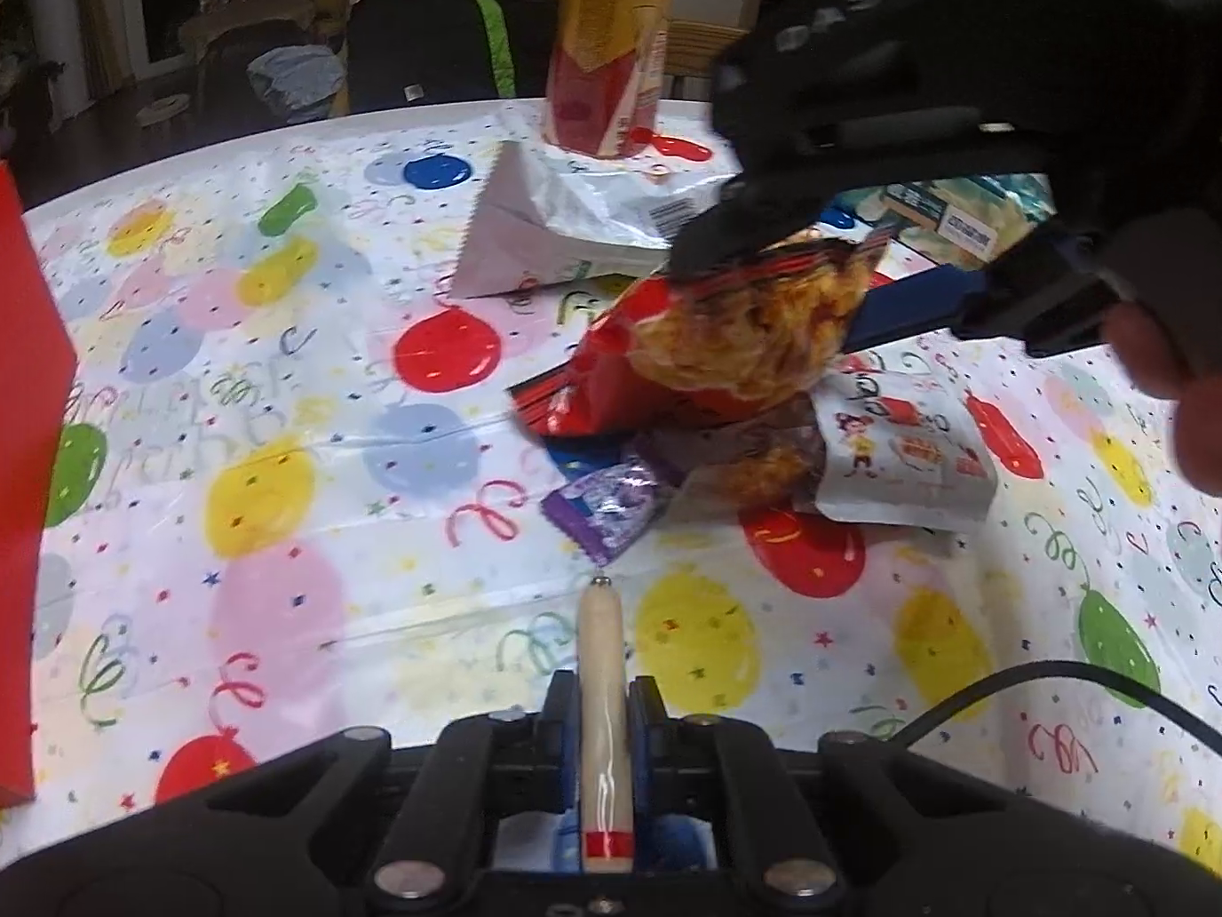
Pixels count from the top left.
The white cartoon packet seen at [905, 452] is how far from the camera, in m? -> 0.193 m.
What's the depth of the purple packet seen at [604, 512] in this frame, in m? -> 0.199 m.
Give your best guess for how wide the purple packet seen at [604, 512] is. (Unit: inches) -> 1.3 in.
